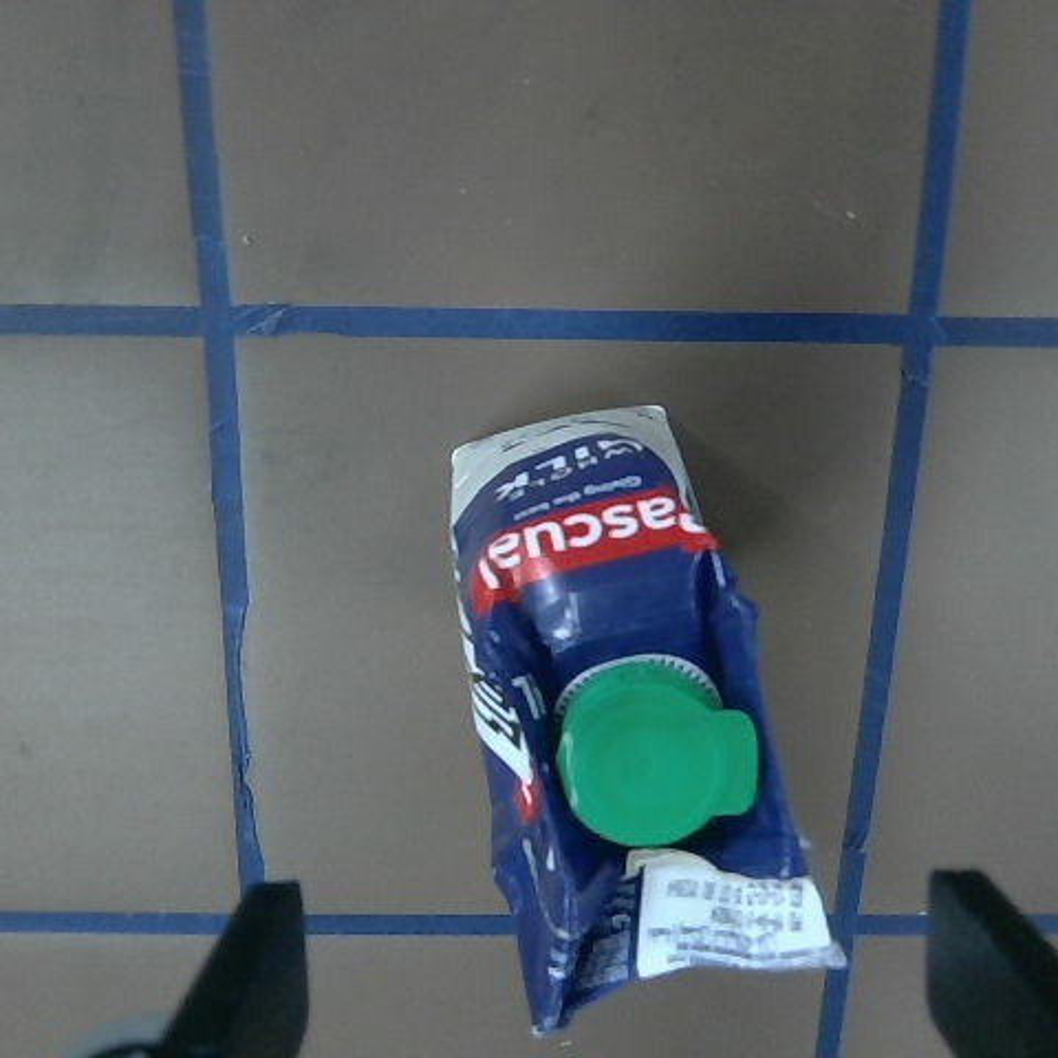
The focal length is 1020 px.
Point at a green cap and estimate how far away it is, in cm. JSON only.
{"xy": [657, 761], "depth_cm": 17.6}
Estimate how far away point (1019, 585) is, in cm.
36.7
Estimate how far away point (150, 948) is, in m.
0.407
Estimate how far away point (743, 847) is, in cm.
18.0
